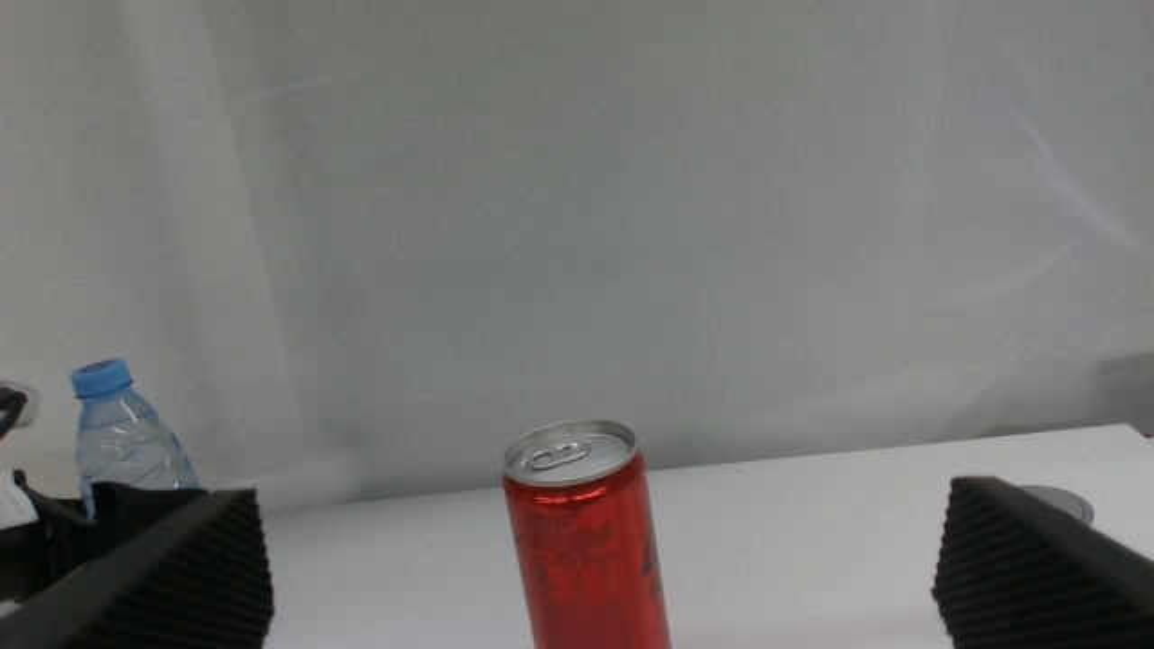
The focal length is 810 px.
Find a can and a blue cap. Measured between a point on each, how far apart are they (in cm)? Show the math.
Can: pixel (574, 462), depth: about 30.6 cm
Blue cap: pixel (101, 377), depth: about 49.9 cm
Difference across the image: about 28.6 cm
Depth difference = 49.9 - 30.6 = 19.3 cm
Total distance = sqrt(difference across the image^2 + depth difference^2) = sqrt(28.6^2 + 19.3^2) = 34.5 cm
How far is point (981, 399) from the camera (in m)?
0.607
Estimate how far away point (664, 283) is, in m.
0.582
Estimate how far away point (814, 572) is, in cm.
45.8
